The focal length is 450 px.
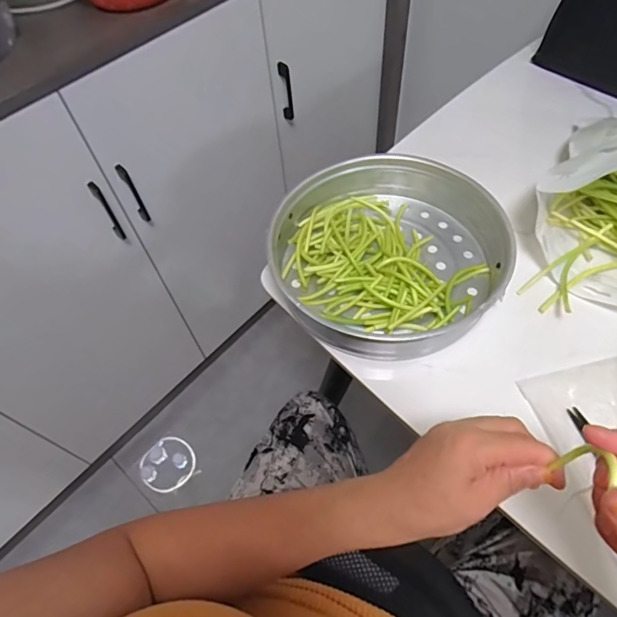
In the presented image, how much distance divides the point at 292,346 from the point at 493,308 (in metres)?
0.868

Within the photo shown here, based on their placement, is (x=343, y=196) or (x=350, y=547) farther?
(x=343, y=196)

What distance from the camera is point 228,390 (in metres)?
1.300

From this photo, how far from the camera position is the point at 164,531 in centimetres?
32.6

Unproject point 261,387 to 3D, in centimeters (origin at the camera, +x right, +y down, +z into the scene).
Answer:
(-13.6, 22.9, 130.2)

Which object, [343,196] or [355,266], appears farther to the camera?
[343,196]

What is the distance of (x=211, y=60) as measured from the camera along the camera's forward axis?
0.754m

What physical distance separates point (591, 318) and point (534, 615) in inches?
12.95

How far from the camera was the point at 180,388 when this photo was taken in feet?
4.099

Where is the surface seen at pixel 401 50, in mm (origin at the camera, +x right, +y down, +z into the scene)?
(234, -649, 1136)

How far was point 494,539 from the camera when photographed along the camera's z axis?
0.608 metres

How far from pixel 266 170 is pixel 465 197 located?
57.0 centimetres

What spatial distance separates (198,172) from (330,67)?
38.8cm

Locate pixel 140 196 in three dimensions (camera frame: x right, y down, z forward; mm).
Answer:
(-295, -197, 792)

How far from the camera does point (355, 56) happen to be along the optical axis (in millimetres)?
1037

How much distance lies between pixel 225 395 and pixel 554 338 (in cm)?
98.0

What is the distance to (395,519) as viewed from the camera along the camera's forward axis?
0.965ft

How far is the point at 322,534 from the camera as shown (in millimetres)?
313

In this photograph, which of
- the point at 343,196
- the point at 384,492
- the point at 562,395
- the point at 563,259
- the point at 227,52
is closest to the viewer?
the point at 384,492

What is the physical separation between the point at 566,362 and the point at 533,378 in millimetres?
42

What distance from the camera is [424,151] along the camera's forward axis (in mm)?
721

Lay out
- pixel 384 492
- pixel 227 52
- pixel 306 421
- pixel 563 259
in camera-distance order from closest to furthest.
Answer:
pixel 384 492 < pixel 563 259 < pixel 306 421 < pixel 227 52

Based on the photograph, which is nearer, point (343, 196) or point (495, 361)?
point (495, 361)
